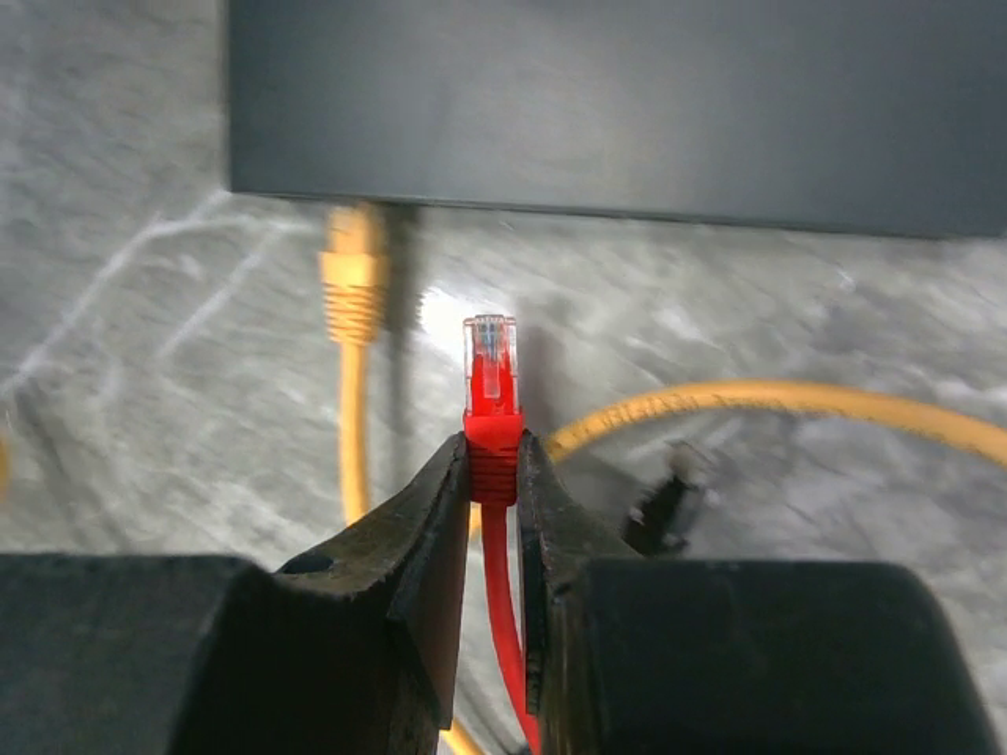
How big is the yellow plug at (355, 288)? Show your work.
True size: about 3.2 cm
Edge pixels: (355, 208), (355, 345)
Apparent size = 345 - 208 = 137 px
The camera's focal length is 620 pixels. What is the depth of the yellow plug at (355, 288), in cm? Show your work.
Distance from the camera = focal length * true size / apparent size = 620 * 3.2 / 137 = 14.5 cm
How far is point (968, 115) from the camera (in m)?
0.10
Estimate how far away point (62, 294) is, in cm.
19.5
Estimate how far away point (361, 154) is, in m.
0.13
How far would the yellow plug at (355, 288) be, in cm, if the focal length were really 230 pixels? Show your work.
Distance from the camera = focal length * true size / apparent size = 230 * 3.2 / 137 = 5.4 cm
